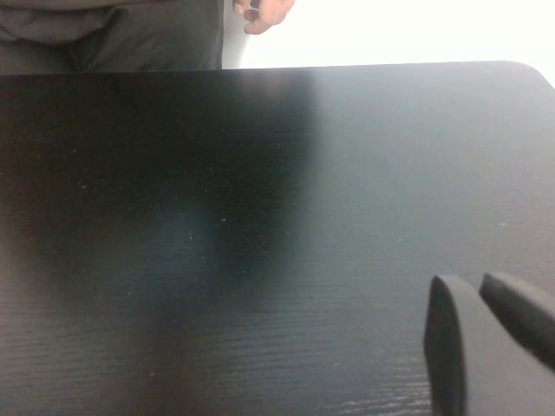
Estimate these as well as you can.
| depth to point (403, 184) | 41.9 centimetres |
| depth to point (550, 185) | 41.8 centimetres |
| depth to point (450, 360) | 8.5 centimetres |
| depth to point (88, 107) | 50.6 centimetres |
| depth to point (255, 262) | 35.6 centimetres |
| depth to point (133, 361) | 30.0 centimetres |
